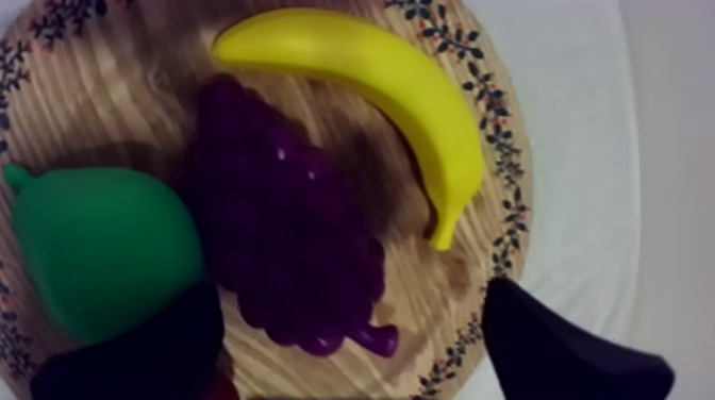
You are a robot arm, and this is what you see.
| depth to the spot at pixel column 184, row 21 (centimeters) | 11.8 |
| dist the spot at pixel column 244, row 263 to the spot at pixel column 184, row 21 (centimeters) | 8.2 |
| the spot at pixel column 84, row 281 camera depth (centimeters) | 8.8 |
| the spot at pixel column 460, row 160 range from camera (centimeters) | 15.5 |
